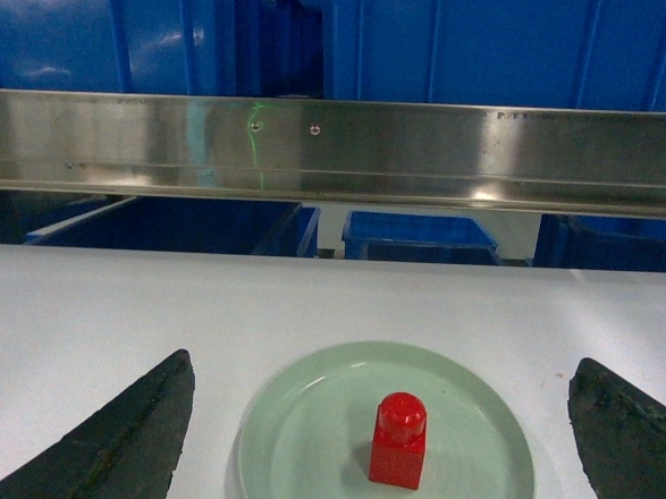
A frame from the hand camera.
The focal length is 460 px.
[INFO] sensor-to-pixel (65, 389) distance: 34.9 cm
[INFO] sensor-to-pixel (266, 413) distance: 31.2 cm
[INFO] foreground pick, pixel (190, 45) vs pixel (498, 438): pixel (498, 438)
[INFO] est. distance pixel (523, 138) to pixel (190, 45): 31.7 cm
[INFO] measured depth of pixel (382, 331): 41.0 cm
